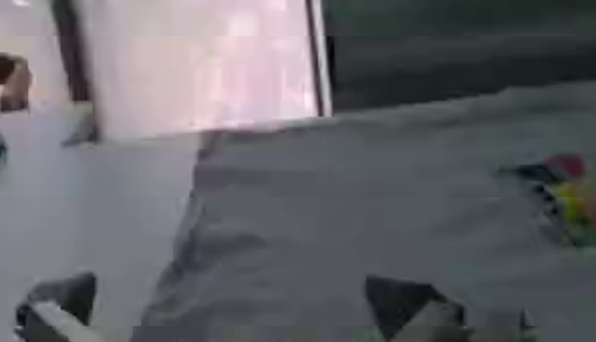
depth to the spot at pixel 397,31 (centimeters) = 139.1
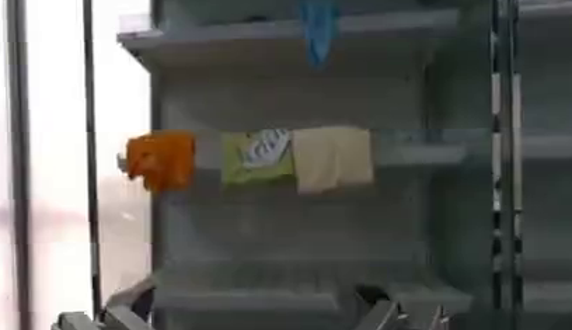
depth to the spot at pixel 363,25 (centimeters) = 123.6
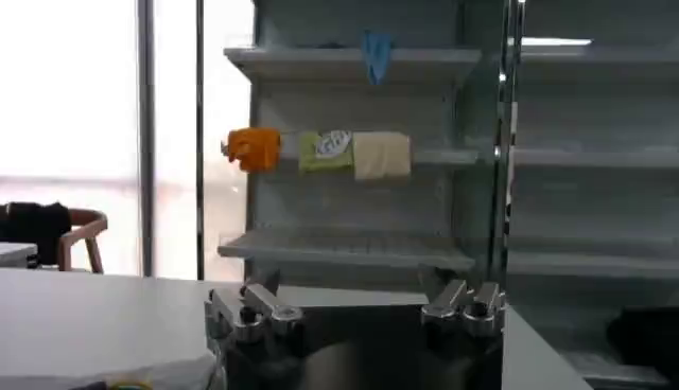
depth to the spot at pixel 561,189 (centimeters) = 151.5
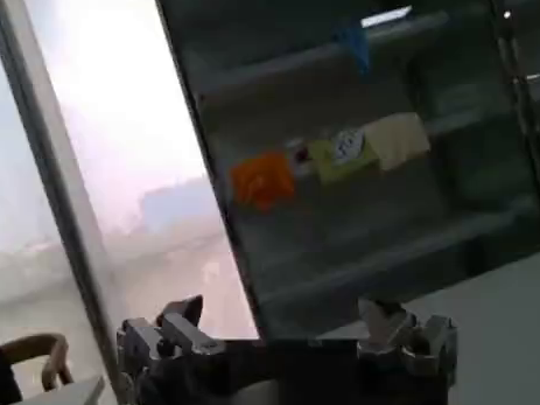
depth to the spot at pixel 28,234 (centimeters) = 168.6
